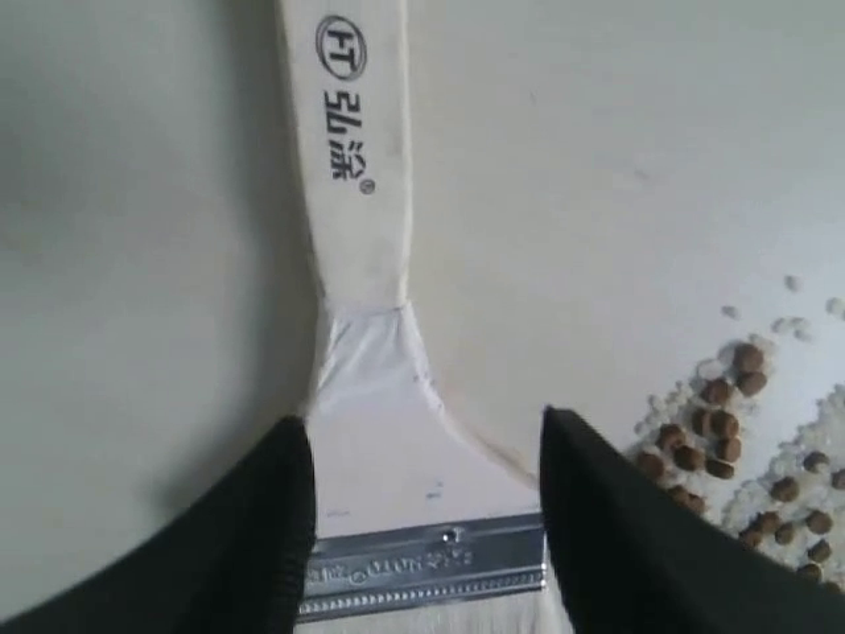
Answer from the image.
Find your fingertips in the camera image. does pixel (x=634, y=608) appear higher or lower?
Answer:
Lower
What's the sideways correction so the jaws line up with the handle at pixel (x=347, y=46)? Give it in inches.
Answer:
Left by 0.6 in
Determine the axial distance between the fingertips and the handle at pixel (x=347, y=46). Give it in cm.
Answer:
Roughly 3.9 cm
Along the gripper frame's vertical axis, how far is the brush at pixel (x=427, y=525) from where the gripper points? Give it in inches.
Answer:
Down by 1.9 in
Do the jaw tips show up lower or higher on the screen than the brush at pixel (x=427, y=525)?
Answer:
Higher
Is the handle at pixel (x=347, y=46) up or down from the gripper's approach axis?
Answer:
Up
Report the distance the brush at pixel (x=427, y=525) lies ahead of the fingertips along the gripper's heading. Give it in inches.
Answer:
Roughly 1.6 in
